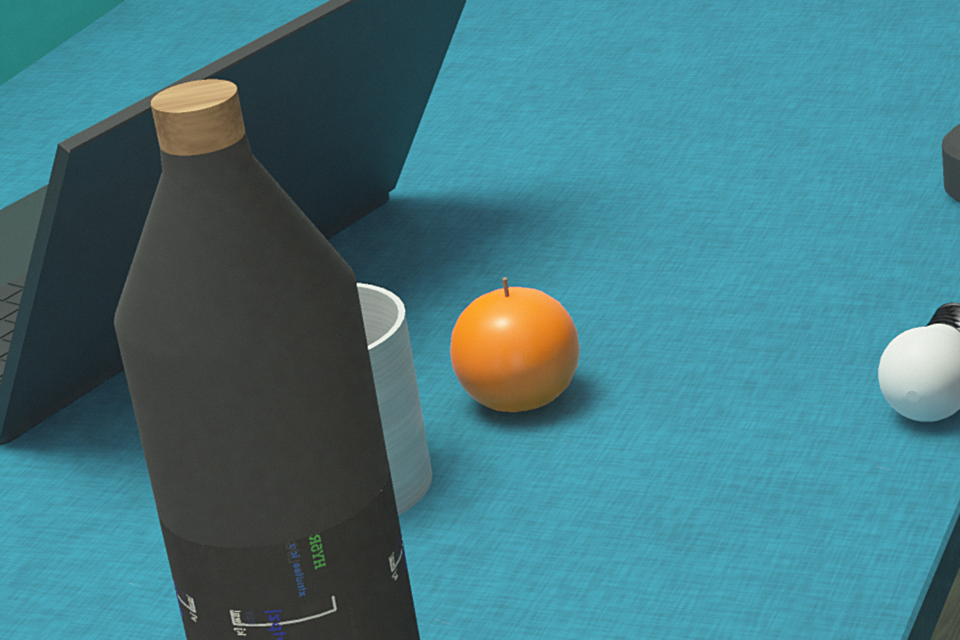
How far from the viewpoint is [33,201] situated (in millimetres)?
1553

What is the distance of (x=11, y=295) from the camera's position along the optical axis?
4.653 feet

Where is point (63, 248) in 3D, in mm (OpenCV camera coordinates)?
(-210, -36, 1178)

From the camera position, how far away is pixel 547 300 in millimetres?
1208

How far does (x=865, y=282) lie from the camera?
130.4 cm

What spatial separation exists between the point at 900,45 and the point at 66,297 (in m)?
0.68

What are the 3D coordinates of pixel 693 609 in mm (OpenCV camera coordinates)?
(95, 129, 1038)

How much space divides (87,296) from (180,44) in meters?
0.64

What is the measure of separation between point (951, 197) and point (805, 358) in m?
0.21

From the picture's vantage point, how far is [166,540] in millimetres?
863

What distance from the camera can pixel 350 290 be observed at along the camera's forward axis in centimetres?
83.0

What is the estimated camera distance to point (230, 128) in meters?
0.80

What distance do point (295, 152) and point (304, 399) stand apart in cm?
53.5

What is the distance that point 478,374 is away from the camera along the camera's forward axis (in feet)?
3.92

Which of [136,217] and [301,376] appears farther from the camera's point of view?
[136,217]

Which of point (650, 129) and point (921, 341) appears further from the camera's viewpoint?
point (650, 129)

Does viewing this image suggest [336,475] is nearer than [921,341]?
Yes

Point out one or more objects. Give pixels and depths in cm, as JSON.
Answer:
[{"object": "laptop", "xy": [301, 124], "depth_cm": 131.7}]
